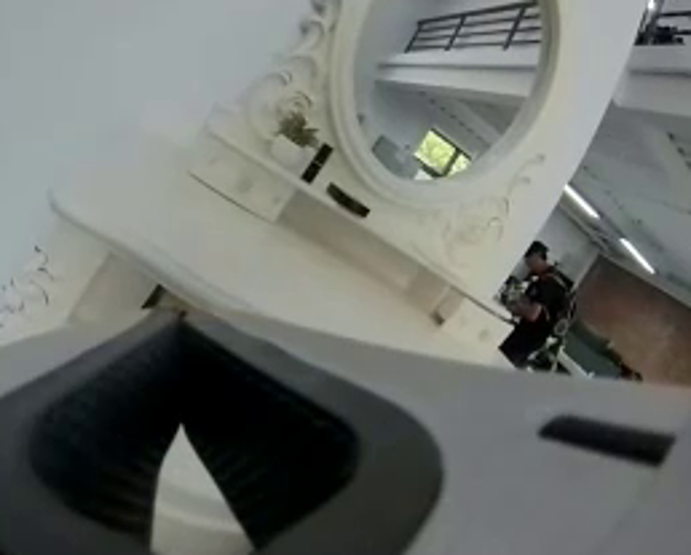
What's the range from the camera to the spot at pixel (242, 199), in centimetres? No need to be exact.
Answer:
Approx. 64 centimetres.
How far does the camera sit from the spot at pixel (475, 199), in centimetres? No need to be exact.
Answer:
Approx. 94 centimetres.
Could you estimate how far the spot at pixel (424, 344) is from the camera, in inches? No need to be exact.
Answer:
Approx. 30 inches.
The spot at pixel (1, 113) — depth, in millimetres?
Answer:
Approx. 550 millimetres.
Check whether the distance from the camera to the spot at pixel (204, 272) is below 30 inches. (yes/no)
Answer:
Yes.
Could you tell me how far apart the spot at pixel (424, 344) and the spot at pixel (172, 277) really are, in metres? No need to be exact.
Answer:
Approx. 0.50 metres.
